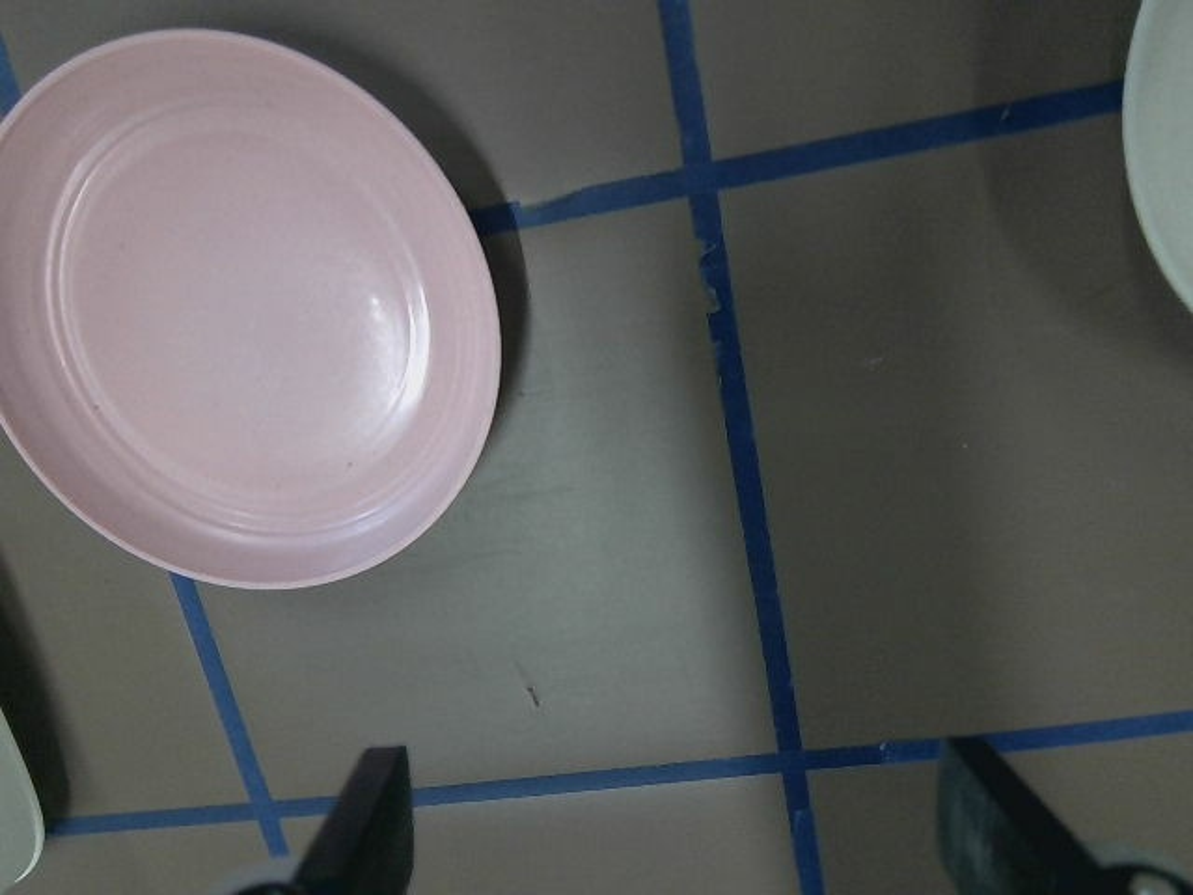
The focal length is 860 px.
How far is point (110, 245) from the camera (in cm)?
32.5
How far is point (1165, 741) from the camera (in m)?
0.343
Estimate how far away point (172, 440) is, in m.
0.346
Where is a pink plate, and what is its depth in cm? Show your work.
Location: (250, 344)
Endpoints: (249, 38), (249, 586)
Span in the image = 586 - 38 = 548 px
Physical span ~ 20.0 cm
Distance from the camera = focal length * physical span / span in the image = 860 * 20.0 / 548 = 31.4 cm
